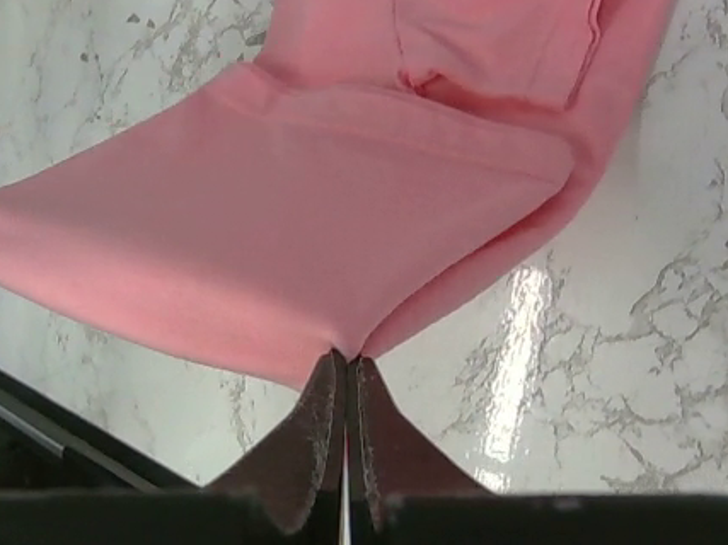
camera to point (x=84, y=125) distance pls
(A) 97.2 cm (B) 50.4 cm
B
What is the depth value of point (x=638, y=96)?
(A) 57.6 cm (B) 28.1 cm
B
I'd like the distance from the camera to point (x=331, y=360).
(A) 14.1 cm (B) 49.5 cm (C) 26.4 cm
A
